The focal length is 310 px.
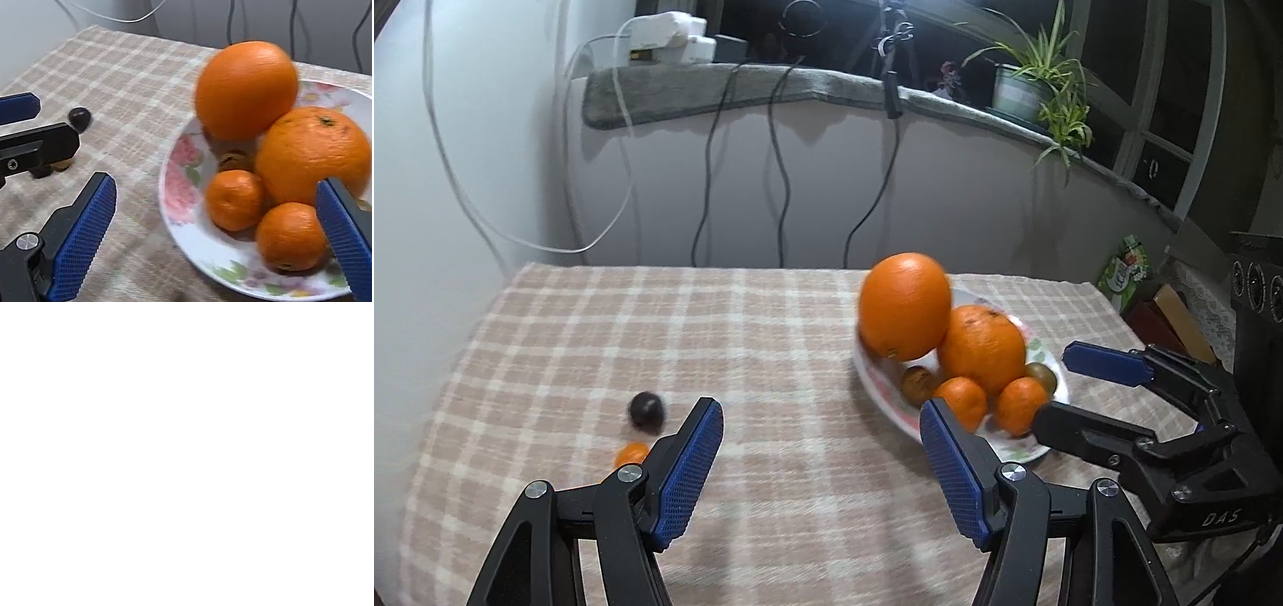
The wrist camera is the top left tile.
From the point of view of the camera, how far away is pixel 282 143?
17.3 cm

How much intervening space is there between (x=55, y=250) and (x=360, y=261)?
85mm

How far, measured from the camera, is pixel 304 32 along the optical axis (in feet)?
1.542

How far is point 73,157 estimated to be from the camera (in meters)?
0.288

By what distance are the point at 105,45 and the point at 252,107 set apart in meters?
0.319

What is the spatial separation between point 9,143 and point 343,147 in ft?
0.561

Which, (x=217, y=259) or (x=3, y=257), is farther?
(x=217, y=259)

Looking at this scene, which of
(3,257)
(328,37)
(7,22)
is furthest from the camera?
(328,37)

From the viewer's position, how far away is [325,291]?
0.136m

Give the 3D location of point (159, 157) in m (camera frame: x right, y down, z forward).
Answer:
(-0.022, 0.006, 0.269)

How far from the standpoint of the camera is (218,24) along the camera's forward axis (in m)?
0.562

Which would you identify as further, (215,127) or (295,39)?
(295,39)

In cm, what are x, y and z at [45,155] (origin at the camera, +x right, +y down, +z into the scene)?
(-6.9, 0.4, 14.4)

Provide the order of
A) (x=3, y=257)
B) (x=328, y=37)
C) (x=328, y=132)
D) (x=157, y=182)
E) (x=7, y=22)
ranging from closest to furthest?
(x=3, y=257) < (x=328, y=132) < (x=157, y=182) < (x=7, y=22) < (x=328, y=37)

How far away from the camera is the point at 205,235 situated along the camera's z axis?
18.5 cm

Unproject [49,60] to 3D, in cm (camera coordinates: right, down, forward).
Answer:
(-21.7, -13.3, 44.2)

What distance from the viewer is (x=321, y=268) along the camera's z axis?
15.4 cm

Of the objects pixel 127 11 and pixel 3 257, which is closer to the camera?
pixel 3 257

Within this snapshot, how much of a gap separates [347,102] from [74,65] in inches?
14.05

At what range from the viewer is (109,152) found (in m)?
0.283

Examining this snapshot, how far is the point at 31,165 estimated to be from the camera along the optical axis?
134 mm

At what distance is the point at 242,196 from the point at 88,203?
0.101m

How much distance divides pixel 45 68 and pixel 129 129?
8.82 inches
